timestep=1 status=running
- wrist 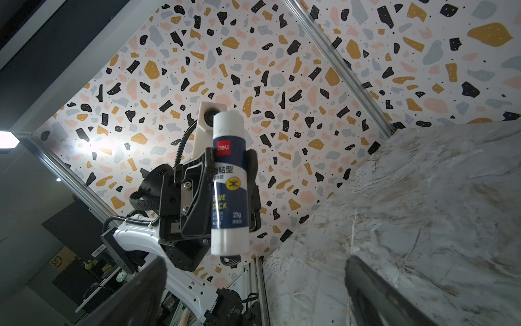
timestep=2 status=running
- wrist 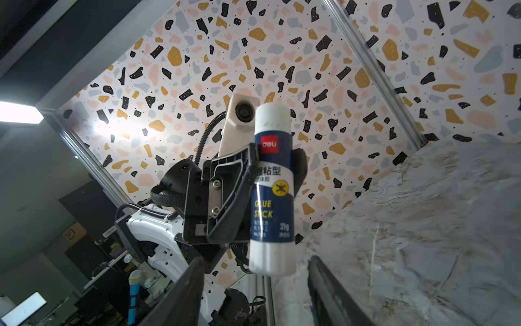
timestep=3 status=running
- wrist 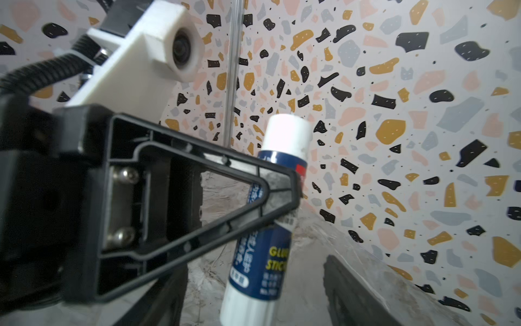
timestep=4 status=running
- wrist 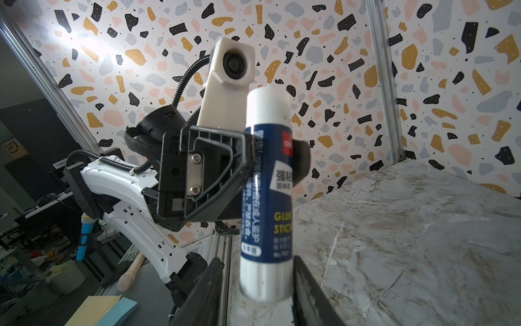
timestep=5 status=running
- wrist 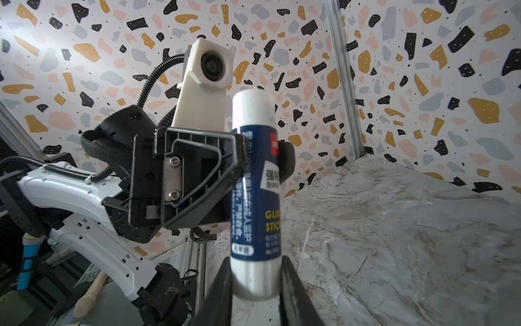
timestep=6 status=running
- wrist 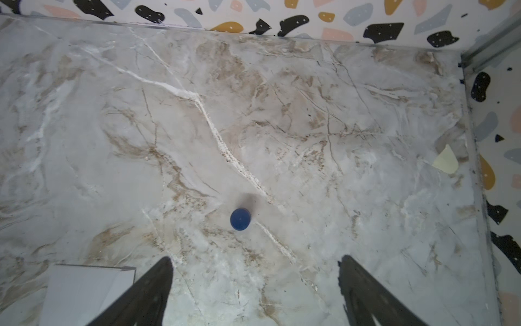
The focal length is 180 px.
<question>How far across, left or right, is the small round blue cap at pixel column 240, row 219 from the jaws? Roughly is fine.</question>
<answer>18 millimetres left</answer>
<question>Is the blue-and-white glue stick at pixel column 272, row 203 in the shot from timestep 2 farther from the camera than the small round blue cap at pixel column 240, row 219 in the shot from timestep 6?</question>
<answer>no</answer>
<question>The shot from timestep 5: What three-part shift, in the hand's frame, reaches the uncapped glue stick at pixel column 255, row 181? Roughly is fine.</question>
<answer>1 millimetre right / 43 millimetres up / 8 millimetres forward</answer>
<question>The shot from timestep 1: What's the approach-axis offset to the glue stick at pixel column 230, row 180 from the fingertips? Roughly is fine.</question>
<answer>39 millimetres</answer>
